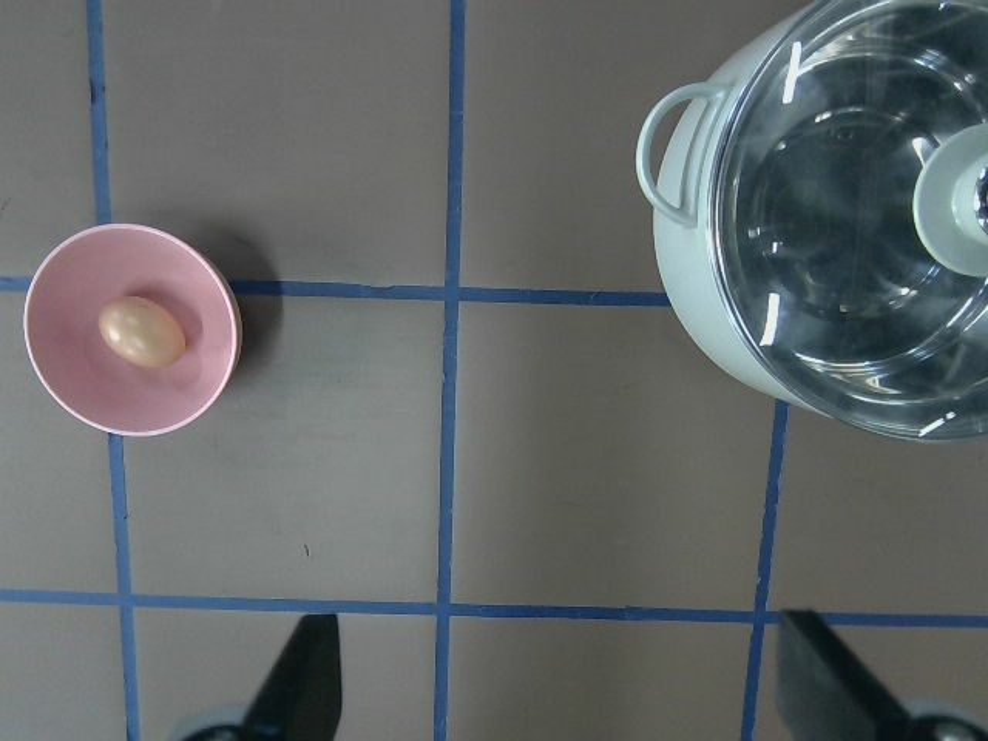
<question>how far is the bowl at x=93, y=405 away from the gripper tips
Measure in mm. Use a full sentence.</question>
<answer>Distance from the claw tips to the bowl at x=93, y=405 is estimated at 414 mm.</answer>
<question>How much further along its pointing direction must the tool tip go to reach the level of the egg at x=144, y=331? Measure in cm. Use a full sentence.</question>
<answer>The forward distance from the fingertips along the gripper's pointing direction to the egg at x=144, y=331 is 32.6 cm.</answer>
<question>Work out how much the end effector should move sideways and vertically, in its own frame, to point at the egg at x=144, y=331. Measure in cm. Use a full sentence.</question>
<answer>To center the egg at x=144, y=331 on the tool axis, the gripper moves 25.0 cm to the left and 5.2 cm up.</answer>
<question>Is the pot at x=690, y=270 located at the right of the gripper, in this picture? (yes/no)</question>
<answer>Yes.</answer>
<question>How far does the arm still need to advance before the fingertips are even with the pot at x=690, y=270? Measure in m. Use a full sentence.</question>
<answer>For the fingertips to be even with the pot at x=690, y=270, the arm must advance 0.257 m.</answer>
